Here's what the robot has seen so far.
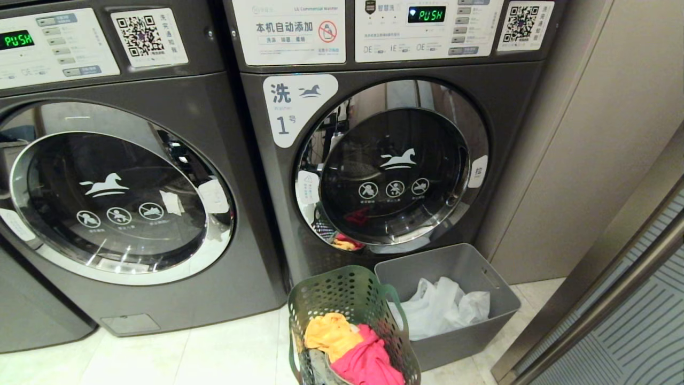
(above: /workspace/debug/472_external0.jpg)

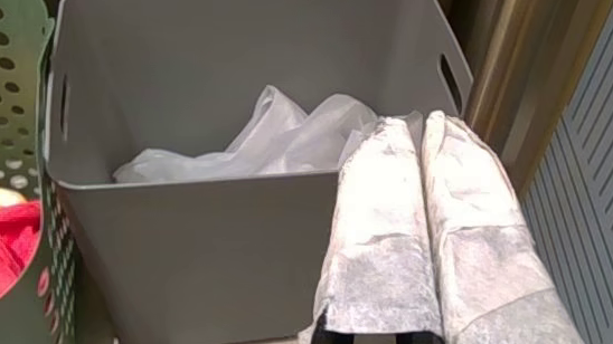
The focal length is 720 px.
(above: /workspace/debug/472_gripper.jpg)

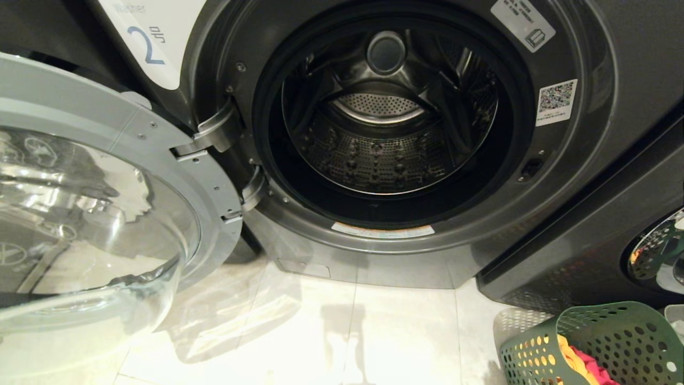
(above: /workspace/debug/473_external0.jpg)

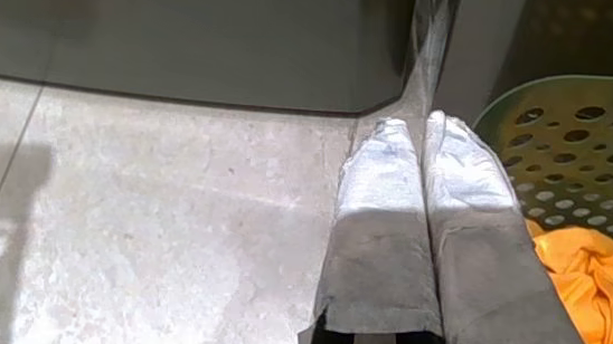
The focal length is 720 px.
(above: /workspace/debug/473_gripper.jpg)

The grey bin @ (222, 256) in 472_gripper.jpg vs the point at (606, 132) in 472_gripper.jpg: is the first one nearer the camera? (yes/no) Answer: No
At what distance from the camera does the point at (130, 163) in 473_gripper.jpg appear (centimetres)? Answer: 73.6 centimetres
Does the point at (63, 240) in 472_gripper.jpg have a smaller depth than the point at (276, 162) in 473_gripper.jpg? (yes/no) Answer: Yes
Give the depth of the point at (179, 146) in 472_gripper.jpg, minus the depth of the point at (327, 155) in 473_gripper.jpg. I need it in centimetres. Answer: 11.0 centimetres
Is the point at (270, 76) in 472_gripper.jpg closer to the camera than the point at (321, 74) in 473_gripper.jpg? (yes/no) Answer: No
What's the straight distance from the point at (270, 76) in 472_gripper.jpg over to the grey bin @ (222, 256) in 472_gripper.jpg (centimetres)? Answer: 24.8 centimetres
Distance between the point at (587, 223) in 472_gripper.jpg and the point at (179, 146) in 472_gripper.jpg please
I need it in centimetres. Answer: 55.3 centimetres
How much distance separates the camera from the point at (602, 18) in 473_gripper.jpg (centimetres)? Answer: 47.2 centimetres
